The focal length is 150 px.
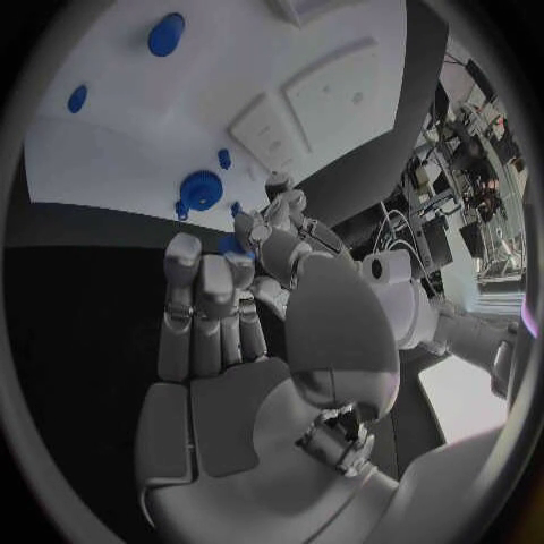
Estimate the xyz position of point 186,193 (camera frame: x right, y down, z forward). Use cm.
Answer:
(-10.6, -8.2, 17.5)

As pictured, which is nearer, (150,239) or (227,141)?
(227,141)

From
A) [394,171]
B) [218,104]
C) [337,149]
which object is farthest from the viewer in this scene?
[394,171]

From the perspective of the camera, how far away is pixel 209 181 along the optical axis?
0.18m

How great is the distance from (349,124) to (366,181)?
0.23 m

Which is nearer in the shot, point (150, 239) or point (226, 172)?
point (226, 172)

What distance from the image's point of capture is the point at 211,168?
17.4cm

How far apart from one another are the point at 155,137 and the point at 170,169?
43 millimetres

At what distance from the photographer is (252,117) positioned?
0.12m

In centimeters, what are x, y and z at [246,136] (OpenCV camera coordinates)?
(-2.3, -12.0, 14.4)

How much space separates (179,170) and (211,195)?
0.05 metres

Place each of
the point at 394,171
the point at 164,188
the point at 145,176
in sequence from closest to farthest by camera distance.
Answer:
1. the point at 145,176
2. the point at 164,188
3. the point at 394,171

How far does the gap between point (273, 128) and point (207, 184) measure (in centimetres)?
9.8

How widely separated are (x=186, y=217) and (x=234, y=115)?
136mm

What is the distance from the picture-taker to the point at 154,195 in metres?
0.17

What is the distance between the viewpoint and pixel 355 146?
8.17 inches

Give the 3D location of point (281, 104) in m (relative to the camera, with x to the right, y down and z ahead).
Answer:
(0.015, -0.139, 0.123)

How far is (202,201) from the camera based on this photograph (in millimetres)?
193

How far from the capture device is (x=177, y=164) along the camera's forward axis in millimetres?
146

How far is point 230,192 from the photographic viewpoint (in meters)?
0.23

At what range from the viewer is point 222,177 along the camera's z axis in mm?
196

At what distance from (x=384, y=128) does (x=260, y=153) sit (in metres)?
0.22

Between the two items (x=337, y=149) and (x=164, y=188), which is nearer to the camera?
(x=164, y=188)
